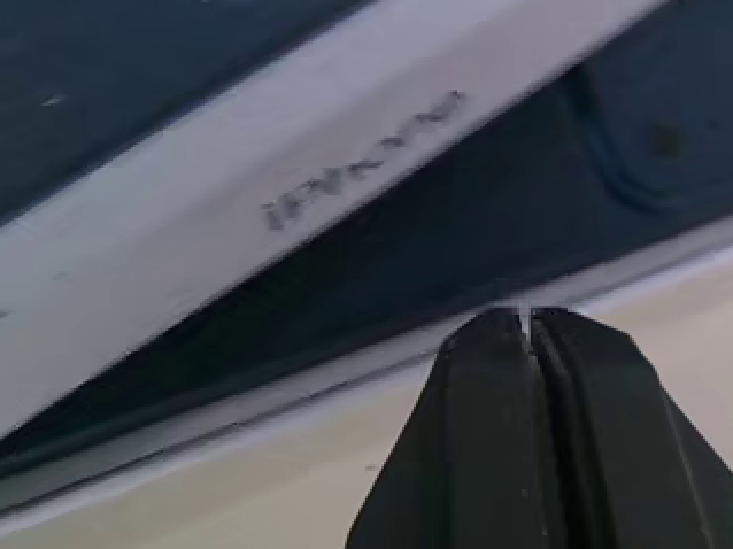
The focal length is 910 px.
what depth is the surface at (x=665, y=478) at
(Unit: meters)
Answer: Approximately 0.06 meters.
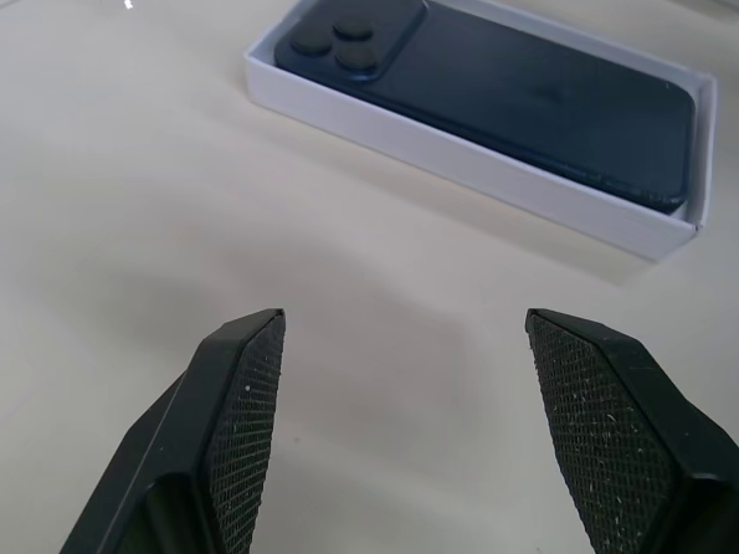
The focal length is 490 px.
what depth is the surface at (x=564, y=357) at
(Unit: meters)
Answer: Approximately 0.09 meters.
